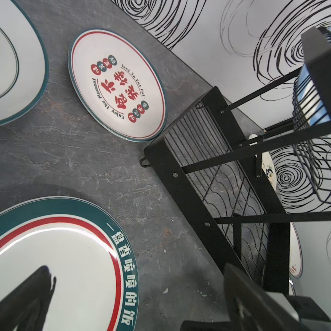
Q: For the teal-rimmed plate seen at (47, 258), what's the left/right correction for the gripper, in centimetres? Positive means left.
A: +9.8
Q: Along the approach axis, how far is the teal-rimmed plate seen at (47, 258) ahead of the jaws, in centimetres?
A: 8.0
